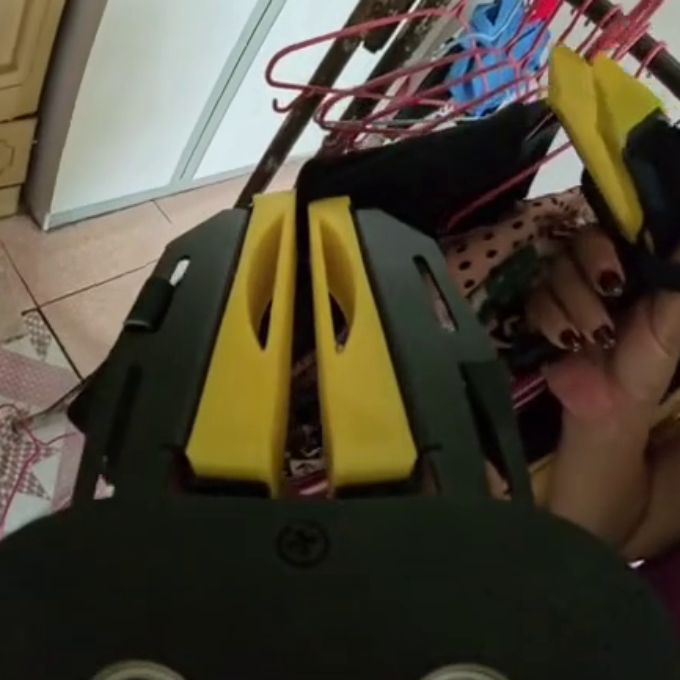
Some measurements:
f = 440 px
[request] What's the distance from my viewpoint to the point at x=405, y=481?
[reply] Roughly 3 inches from the viewpoint.
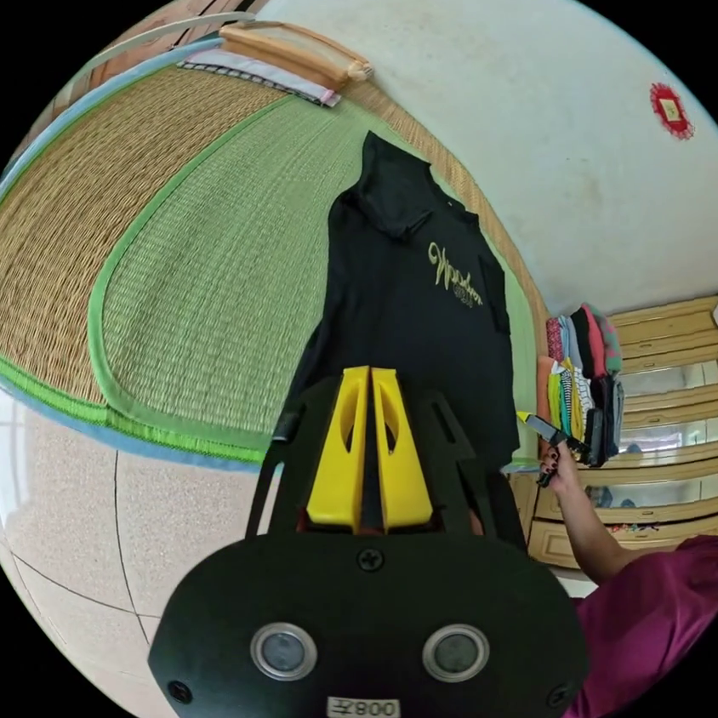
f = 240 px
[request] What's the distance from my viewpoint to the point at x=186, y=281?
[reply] Roughly 7 inches from the viewpoint.
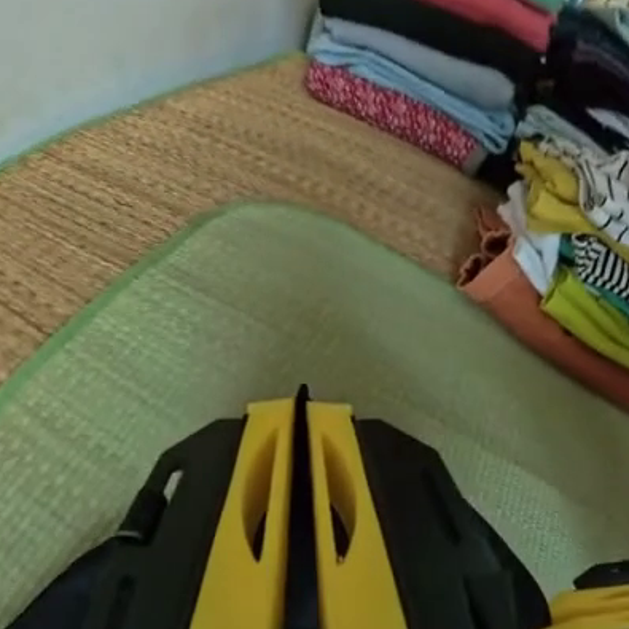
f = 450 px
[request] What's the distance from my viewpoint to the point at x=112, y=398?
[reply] Roughly 13 inches from the viewpoint.
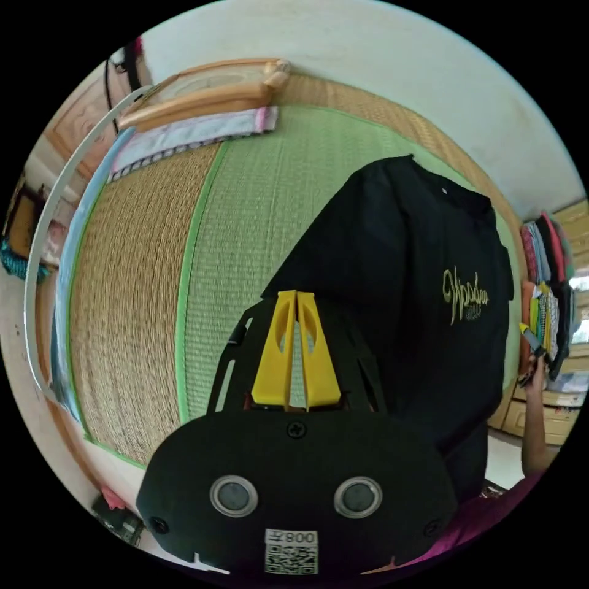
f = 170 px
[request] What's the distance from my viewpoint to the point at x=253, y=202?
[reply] Roughly 8 inches from the viewpoint.
